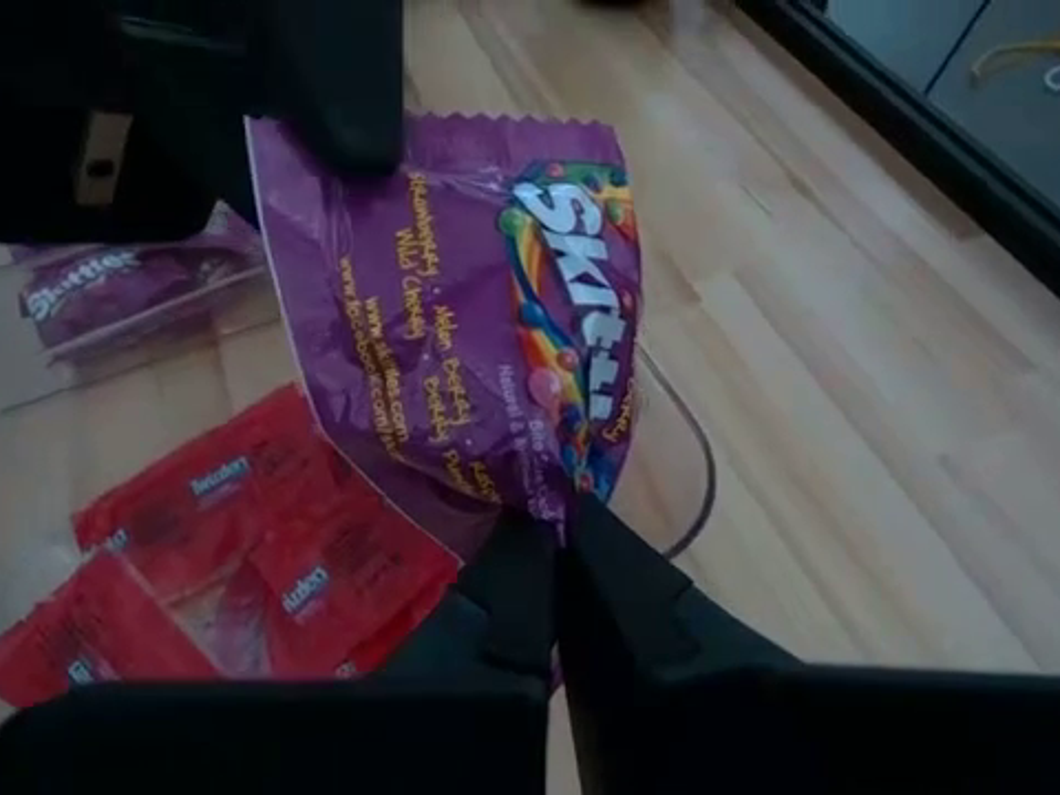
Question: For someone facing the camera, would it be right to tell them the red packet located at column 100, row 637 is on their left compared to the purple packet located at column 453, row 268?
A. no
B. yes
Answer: A

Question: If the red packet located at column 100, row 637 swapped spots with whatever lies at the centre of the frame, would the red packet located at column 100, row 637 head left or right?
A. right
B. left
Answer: A

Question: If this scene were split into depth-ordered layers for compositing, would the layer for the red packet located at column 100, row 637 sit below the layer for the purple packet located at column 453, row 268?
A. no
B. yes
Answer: B

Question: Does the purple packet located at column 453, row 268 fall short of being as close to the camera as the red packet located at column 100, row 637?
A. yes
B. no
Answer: B

